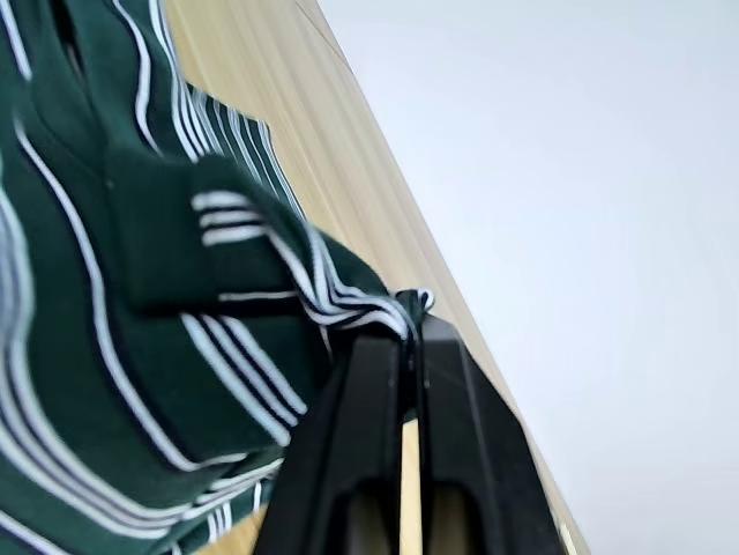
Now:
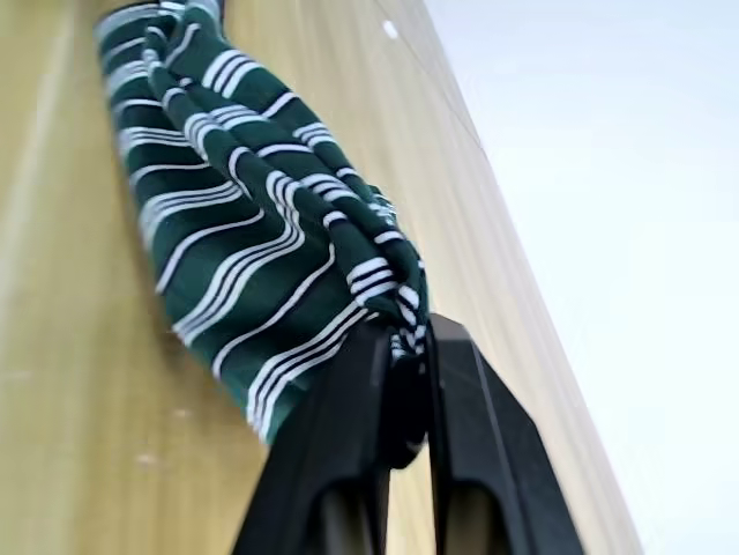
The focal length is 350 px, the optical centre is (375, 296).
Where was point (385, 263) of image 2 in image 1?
moved
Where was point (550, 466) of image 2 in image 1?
on the gripper
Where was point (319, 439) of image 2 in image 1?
on the gripper
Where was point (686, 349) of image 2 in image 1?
[540, 258]
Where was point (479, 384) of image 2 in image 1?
on the gripper
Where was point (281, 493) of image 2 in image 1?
on the gripper
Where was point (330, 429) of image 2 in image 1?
on the gripper
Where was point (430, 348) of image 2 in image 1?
on the gripper
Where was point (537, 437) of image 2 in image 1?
on the gripper
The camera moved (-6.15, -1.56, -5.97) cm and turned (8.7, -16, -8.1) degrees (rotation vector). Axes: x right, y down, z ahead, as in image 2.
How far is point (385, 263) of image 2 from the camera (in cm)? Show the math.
In image 1: it moved, so can't triangulate
Depth ≈ 9.3 cm
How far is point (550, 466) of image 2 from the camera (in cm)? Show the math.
In image 1: it moves with the camera, so can't triangulate
Depth ≈ 5.7 cm
